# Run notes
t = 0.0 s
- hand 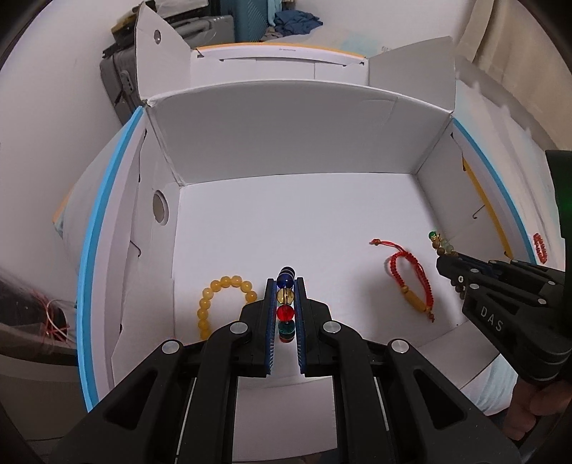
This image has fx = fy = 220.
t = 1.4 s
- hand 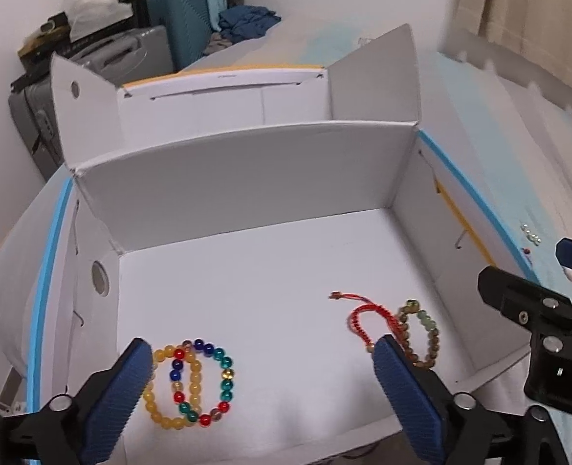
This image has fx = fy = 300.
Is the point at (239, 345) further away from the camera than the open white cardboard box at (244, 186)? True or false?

False

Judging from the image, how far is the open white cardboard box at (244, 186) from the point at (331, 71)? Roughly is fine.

31 cm

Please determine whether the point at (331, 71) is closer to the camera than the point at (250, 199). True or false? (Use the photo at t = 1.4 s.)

False

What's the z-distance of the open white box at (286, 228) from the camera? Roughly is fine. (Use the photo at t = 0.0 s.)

22 cm

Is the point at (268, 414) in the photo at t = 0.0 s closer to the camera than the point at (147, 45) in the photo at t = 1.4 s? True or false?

True

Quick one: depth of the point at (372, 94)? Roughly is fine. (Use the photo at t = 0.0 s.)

17 cm

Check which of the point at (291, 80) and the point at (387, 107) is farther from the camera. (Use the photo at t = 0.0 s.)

The point at (387, 107)

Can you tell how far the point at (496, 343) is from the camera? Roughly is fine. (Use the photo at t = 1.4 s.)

20 cm

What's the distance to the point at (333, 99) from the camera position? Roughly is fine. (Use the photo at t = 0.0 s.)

17 cm

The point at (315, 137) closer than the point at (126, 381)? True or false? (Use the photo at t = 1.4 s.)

False

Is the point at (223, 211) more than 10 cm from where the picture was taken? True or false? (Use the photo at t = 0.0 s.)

True

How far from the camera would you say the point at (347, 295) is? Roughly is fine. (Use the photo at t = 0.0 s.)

20 cm

